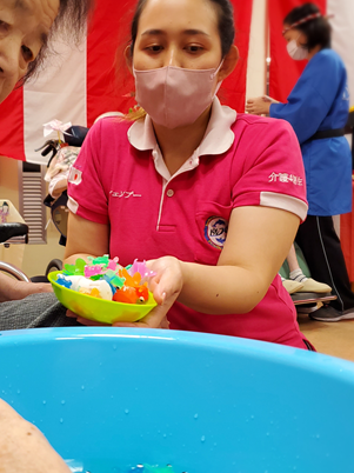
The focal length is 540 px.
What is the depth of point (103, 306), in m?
0.84
